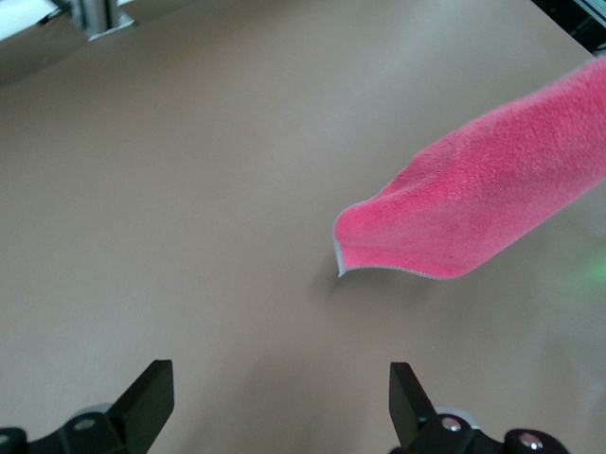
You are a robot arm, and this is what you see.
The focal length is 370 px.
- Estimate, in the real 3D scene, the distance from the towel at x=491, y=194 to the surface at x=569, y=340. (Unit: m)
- Approx. 0.460 m
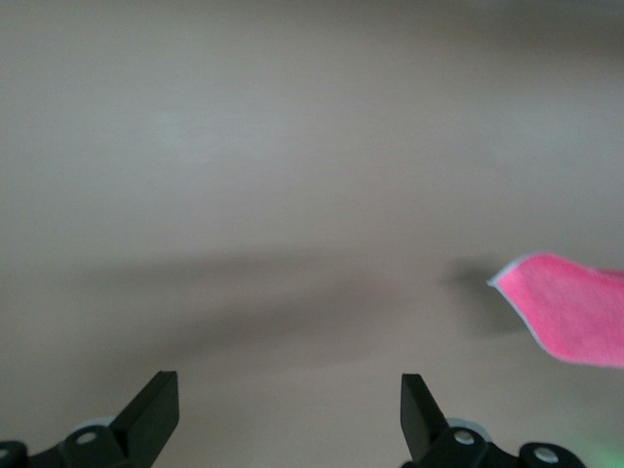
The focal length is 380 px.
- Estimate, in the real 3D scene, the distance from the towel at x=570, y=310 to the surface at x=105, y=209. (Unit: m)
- Approx. 0.569 m
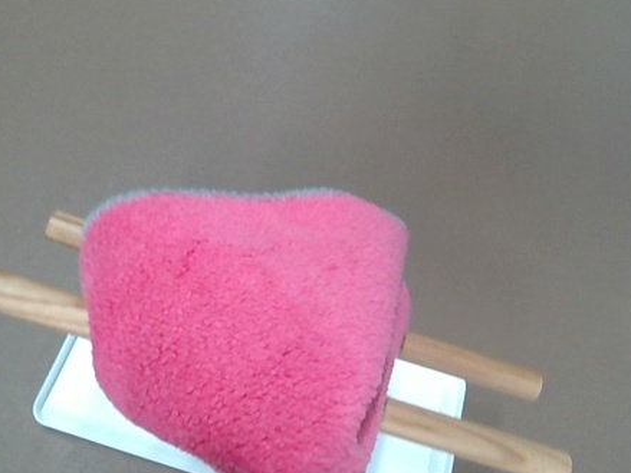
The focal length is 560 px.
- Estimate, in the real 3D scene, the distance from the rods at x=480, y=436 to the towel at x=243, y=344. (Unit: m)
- Approx. 0.119 m
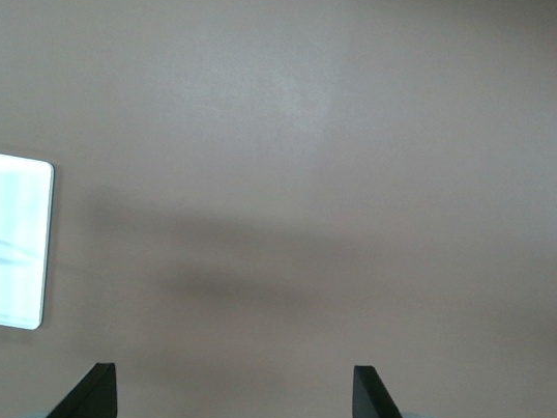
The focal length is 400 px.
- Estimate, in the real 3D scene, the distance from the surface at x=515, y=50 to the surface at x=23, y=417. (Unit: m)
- Approx. 0.865 m
